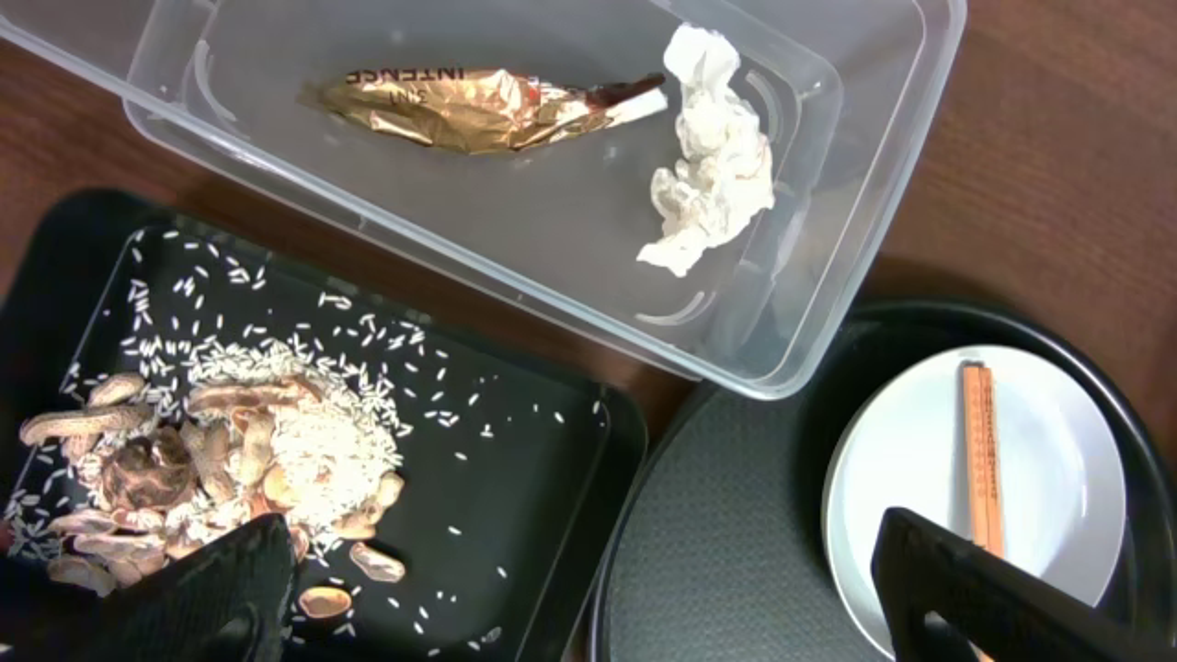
The physical width of the wrapper comes out to 3.6 centimetres.
The span of the wrapper along its longest direction is 15.1 centimetres.
The distance from the small black tray located at x=528, y=497 to the wrapper located at x=471, y=111 is 19.4 centimetres.
